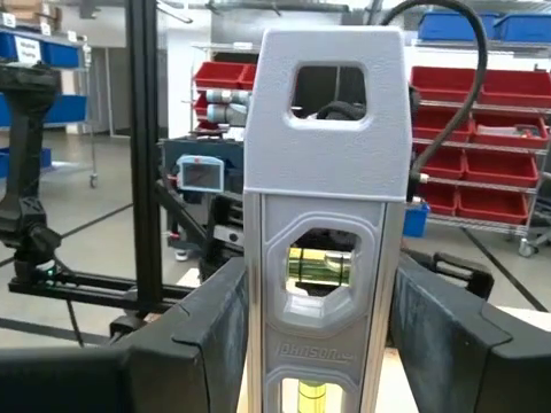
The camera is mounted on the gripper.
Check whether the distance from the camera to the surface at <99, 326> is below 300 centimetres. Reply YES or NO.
YES
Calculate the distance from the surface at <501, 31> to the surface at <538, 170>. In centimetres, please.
Approx. 117.0 centimetres
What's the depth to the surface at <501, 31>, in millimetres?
Approx. 2887 millimetres
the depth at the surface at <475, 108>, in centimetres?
Approx. 307.2 centimetres
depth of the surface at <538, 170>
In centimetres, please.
Approx. 302.4 centimetres
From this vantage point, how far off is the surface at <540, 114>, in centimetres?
Approx. 296.2 centimetres
